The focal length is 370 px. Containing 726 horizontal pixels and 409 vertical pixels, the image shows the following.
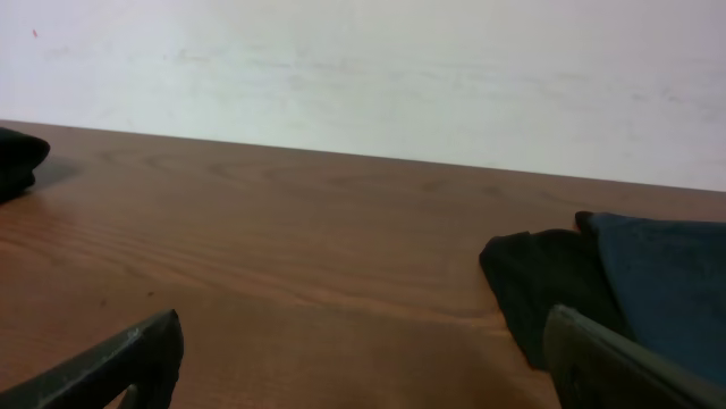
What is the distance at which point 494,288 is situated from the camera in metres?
0.35

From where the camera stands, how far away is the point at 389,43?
51.8 centimetres

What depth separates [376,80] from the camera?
0.55 metres

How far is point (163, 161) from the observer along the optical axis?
0.57 meters

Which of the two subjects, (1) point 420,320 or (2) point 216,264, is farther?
(2) point 216,264

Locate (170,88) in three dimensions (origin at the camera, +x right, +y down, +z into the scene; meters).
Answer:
(-0.315, -0.191, 0.610)

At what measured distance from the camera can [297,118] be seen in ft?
1.95

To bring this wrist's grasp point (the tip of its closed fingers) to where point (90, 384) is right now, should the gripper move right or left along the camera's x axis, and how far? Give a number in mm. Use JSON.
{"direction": "left", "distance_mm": 47}

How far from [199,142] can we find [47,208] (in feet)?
0.80

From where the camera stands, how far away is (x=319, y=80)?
0.56 m

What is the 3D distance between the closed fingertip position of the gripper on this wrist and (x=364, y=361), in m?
0.20

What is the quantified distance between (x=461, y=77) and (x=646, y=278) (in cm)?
33.4

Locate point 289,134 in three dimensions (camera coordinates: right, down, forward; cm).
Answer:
(-11.5, -11.3, 60.9)

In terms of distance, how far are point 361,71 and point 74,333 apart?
45.3 centimetres

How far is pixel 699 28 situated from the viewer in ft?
1.51

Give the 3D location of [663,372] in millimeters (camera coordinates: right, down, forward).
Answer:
(51, 29, 62)

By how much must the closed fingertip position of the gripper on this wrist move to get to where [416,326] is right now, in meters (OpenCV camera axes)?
(0.048, 0.069, 0.215)

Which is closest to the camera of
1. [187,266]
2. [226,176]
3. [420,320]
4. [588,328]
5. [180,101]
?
[588,328]

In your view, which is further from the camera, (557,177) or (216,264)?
(557,177)

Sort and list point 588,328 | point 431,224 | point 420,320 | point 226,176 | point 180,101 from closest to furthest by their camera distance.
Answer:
1. point 588,328
2. point 420,320
3. point 431,224
4. point 226,176
5. point 180,101

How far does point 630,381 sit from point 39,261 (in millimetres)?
472

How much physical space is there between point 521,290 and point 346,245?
0.584ft

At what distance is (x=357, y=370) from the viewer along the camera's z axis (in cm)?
27.1

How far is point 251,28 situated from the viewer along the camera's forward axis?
542 mm

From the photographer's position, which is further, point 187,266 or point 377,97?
point 377,97

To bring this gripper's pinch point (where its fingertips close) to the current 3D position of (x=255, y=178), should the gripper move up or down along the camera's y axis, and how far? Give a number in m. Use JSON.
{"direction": "up", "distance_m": 0.069}

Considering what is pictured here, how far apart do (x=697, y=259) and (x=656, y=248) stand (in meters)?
0.04
